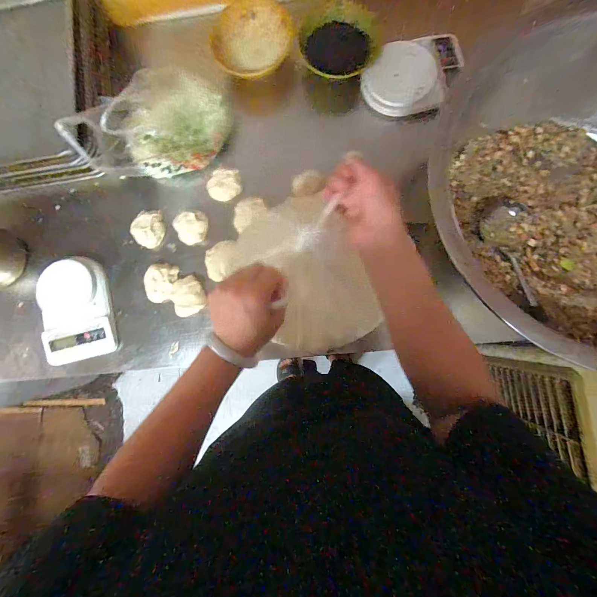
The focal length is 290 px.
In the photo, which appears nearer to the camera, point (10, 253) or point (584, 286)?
point (584, 286)

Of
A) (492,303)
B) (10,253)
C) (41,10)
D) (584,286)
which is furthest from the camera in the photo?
(41,10)

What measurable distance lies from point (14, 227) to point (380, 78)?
0.789m

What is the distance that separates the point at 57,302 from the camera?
23.01 inches

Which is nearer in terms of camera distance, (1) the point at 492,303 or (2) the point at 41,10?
(1) the point at 492,303

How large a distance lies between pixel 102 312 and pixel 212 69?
54.4 cm

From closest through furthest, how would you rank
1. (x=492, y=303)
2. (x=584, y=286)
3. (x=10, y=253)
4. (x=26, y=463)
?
(x=492, y=303)
(x=584, y=286)
(x=10, y=253)
(x=26, y=463)

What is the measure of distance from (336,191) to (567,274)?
0.458 metres

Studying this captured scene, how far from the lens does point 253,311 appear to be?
294 millimetres

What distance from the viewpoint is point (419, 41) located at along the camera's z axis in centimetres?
57.9

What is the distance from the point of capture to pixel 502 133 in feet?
1.854

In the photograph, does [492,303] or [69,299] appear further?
[69,299]

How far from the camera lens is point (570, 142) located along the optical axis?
1.840 ft

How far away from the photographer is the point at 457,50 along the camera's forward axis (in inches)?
22.56

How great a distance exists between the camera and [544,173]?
562 millimetres

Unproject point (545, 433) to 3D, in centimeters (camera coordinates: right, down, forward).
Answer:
(57.4, 31.4, 67.5)

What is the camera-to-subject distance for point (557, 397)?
635 mm

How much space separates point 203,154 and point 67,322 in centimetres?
43.9

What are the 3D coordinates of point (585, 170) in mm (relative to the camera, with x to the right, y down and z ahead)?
(545, -243, 552)

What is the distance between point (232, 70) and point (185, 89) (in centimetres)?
10.9

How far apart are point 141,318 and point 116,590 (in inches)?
18.01

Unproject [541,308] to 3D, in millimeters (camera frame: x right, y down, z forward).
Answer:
(393, 16, 471)

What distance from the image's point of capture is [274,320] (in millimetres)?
315
